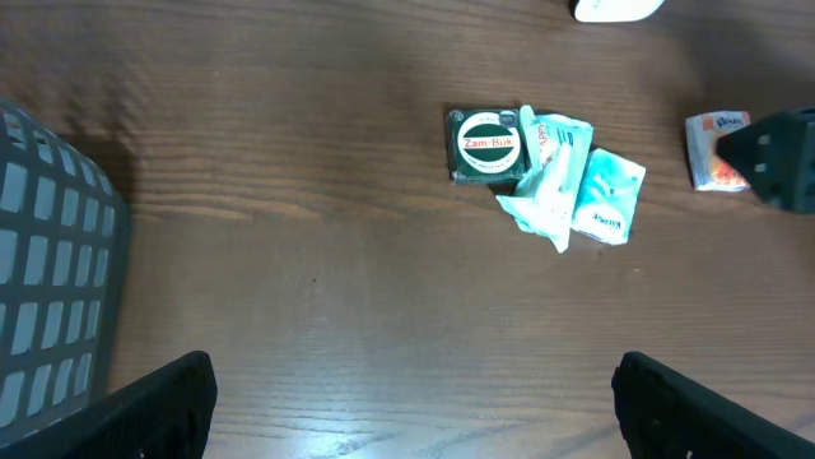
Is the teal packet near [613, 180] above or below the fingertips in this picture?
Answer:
The teal packet near [613, 180] appears above the fingertips in the picture.
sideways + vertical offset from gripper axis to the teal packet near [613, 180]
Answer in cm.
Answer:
The alignment correction needed for the teal packet near [613, 180] in the gripper frame is 17.9 centimeters to the right and 4.8 centimeters down.
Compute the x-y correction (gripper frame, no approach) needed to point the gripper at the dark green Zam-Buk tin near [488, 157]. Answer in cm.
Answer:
Move the gripper 6.8 centimeters to the right and 2.9 centimeters down.
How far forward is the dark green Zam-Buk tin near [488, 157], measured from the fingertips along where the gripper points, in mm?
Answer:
281 millimeters along the approach axis.
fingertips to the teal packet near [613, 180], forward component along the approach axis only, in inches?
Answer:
Roughly 10.8 inches ahead of the tips.
